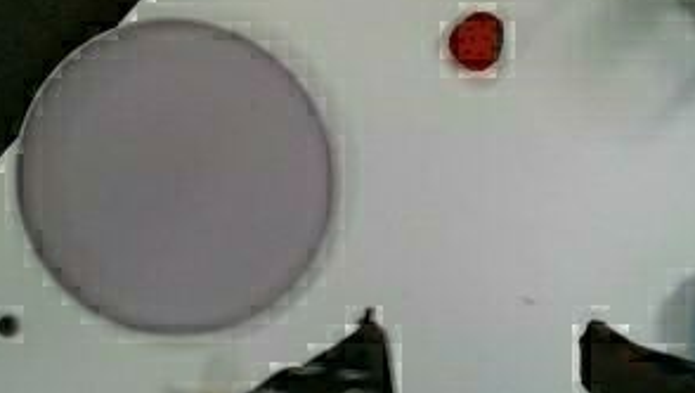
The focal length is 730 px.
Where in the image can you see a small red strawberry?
(476, 41)

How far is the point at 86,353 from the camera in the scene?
51.5 centimetres

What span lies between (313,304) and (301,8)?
0.210 meters

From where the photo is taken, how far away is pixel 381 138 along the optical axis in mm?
518

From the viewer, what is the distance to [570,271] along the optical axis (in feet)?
1.714

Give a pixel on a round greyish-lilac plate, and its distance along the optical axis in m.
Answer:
(176, 174), 0.506 m

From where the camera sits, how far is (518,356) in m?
0.519

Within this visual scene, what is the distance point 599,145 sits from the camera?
0.528 meters

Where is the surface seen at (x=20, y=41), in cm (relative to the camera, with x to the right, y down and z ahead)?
(-57.4, -27.1, 129.2)

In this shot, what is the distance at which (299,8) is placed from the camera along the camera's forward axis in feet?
1.708

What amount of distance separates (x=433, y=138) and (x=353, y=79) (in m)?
0.071

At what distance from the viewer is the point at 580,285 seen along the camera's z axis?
1.713 feet

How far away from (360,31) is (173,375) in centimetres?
27.7

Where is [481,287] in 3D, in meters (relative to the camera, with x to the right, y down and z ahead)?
(0.096, 0.065, 0.521)

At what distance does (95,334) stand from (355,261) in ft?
0.630

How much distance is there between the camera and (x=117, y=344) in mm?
514
